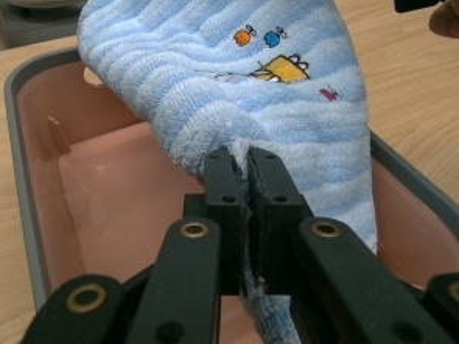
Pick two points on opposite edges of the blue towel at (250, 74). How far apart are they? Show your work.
Real size ≈ 18.0 cm
Edge pixels: (86, 6), (366, 122)
Apparent size = √((366 − 86)² + (122 − 6)²) = 303 px
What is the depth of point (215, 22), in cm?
18.9
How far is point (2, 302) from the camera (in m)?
0.22
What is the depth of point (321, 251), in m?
0.06
